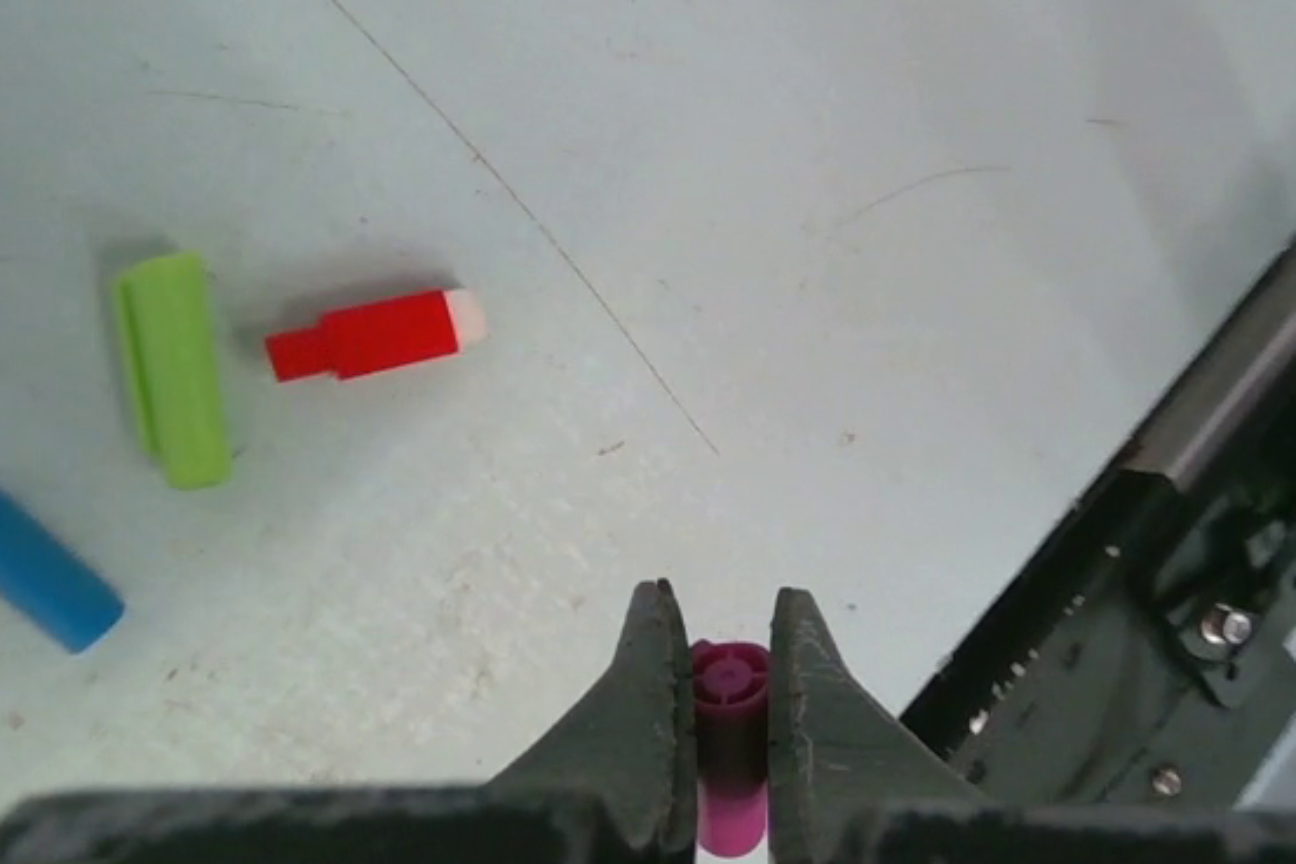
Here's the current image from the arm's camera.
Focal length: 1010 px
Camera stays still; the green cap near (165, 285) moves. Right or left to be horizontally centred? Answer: right
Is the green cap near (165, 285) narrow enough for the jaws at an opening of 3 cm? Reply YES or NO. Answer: YES
